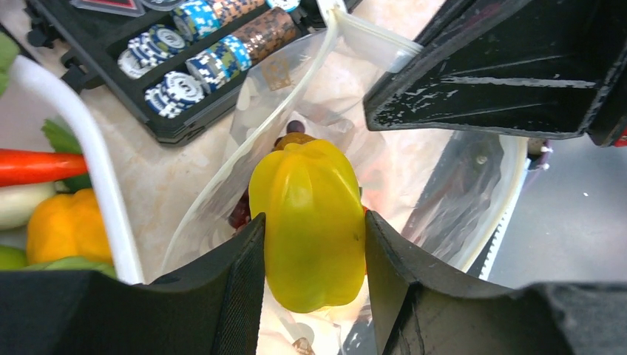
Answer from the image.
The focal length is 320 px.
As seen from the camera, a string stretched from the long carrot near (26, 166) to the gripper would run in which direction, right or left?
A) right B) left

A

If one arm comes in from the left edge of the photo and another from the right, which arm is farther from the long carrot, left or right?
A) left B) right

B

